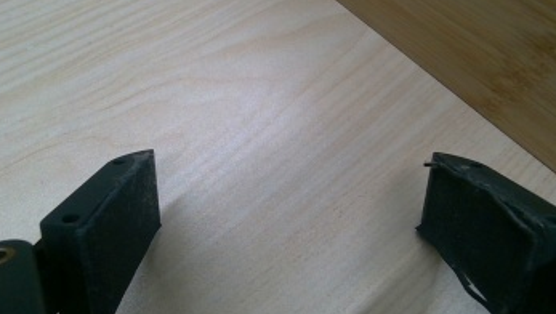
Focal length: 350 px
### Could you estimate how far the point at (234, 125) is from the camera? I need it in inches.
I'd estimate 4.6 in.

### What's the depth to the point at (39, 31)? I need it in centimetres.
It's roughly 13.6 cm from the lens.

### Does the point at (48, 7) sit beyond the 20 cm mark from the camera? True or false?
false

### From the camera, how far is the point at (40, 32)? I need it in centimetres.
Its depth is about 13.6 cm.

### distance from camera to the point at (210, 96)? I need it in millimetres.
That's 123 mm.

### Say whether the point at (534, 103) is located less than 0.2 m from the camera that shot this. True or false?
true

